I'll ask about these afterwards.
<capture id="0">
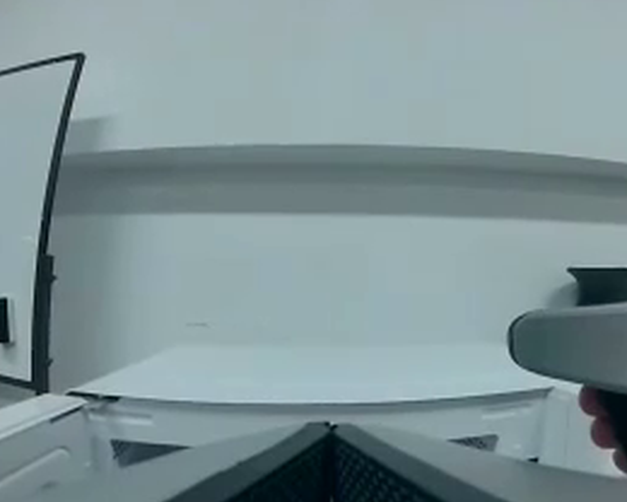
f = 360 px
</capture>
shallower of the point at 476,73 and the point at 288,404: point at 288,404
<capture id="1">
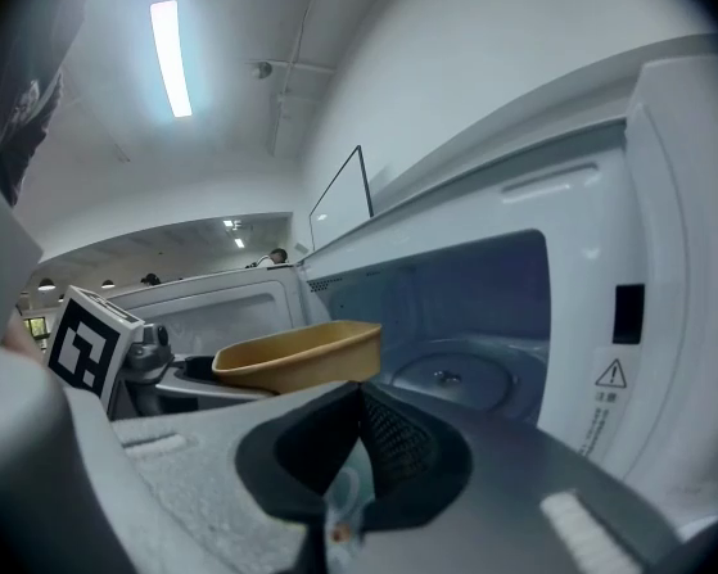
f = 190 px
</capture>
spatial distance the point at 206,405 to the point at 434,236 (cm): 18.2
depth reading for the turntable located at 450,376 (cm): 26.4
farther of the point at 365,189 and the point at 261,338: point at 365,189
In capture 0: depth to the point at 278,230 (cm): 108.4
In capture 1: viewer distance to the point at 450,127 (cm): 65.6
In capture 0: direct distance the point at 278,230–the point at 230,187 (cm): 21.0
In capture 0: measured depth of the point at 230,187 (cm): 111.3
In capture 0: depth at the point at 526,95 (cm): 96.5
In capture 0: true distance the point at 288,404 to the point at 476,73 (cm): 111.6
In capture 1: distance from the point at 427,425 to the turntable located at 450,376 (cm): 24.1
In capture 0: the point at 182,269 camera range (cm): 109.0
